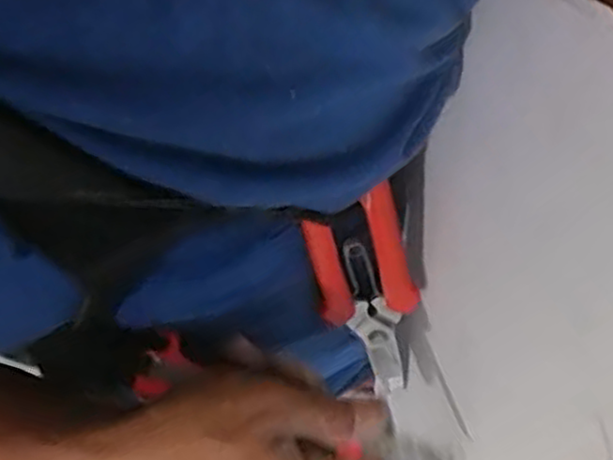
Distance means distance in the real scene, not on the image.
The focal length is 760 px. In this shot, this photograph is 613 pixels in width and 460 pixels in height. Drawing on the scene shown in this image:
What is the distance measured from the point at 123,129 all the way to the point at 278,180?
71 millimetres

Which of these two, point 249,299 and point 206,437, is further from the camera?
point 249,299

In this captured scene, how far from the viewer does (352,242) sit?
394mm

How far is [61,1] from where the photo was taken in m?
0.22

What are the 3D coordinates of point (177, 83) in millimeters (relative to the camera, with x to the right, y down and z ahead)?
(-42, -48, 246)

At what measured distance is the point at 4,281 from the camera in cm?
28.7

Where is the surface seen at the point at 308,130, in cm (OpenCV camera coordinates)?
(0.1, -3.7, 28.2)

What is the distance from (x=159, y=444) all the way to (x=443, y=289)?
16.6cm

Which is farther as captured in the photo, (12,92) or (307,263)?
(307,263)

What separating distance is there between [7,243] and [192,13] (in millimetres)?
110

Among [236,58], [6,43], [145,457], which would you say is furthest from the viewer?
[145,457]

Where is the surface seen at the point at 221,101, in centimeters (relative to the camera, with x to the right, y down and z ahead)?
(-2.9, -4.4, 25.8)

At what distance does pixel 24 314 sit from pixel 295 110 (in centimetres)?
14.2

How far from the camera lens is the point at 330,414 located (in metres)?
0.37

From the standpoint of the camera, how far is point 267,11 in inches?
9.40

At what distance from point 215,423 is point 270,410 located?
2.7 cm

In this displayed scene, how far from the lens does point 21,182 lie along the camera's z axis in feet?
0.79

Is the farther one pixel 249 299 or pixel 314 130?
pixel 249 299

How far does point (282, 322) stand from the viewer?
1.339 feet

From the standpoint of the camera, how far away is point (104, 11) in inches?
8.78

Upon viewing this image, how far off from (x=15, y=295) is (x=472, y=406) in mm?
225

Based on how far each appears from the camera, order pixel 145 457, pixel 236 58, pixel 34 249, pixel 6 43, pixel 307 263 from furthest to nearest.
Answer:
pixel 307 263 > pixel 145 457 > pixel 34 249 > pixel 236 58 > pixel 6 43

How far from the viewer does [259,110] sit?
265 millimetres
